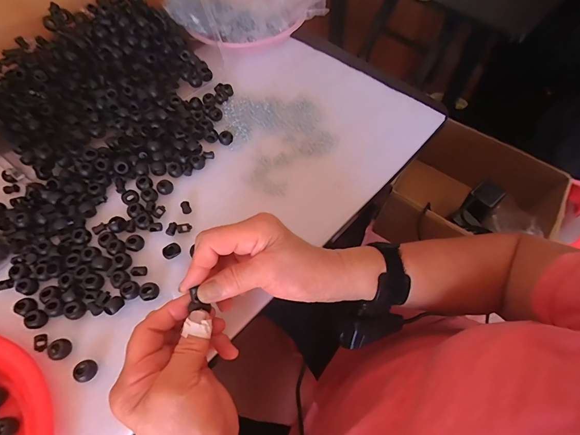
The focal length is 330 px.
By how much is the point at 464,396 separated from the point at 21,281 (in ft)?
1.329

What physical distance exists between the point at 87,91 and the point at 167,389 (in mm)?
403

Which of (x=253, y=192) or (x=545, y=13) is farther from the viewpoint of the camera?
(x=545, y=13)

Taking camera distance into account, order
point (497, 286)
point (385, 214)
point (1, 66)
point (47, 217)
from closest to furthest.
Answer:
1. point (497, 286)
2. point (47, 217)
3. point (1, 66)
4. point (385, 214)

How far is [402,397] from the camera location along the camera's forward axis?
0.276m

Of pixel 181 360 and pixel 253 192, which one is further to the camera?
pixel 253 192

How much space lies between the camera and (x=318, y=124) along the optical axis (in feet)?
1.402

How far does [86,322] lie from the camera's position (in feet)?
1.062

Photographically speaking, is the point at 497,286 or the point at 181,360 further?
the point at 497,286

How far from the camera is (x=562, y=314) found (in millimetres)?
240

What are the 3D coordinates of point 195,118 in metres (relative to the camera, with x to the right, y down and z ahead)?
(-0.122, -0.128, 0.435)

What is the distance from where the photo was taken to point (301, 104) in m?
0.444

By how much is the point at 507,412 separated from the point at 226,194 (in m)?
0.320

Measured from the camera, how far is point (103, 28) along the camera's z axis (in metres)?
0.459

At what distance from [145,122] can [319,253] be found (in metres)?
0.290

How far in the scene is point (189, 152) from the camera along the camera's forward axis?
40.9 cm

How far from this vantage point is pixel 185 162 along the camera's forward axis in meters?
0.404

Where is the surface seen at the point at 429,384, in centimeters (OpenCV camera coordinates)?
(11.4, 13.6, 26.1)

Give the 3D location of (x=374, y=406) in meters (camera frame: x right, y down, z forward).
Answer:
(0.078, 0.174, 0.298)

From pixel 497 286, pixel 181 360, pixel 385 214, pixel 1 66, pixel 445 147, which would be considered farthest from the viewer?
pixel 445 147

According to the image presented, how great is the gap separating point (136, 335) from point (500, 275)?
1.045 feet

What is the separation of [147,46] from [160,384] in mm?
443

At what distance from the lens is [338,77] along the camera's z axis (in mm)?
465
